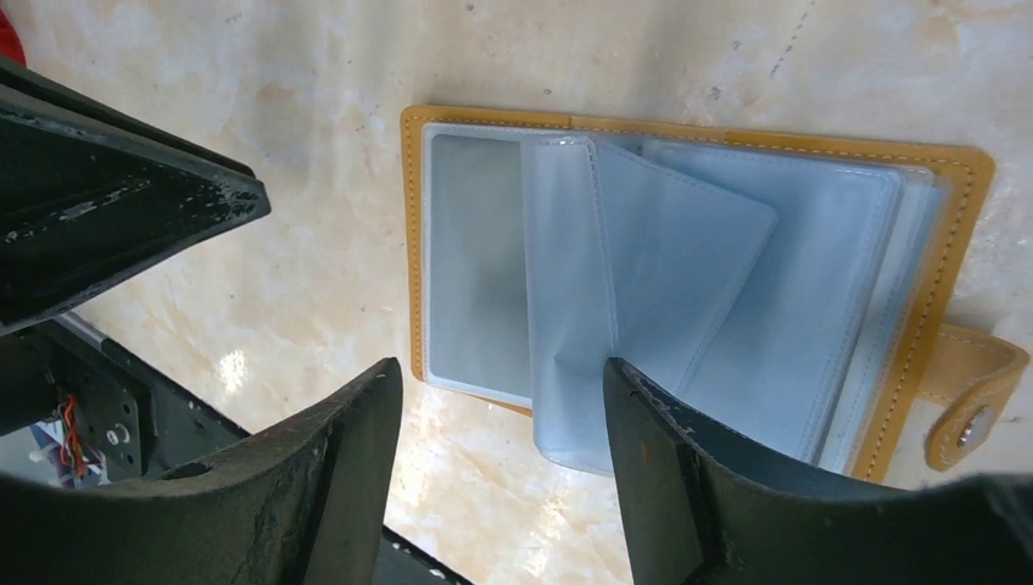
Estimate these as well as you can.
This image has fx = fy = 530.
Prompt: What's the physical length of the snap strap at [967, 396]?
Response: roughly 3.8 cm

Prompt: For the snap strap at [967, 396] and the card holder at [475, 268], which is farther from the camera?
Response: the card holder

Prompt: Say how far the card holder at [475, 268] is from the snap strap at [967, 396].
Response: roughly 13.6 cm

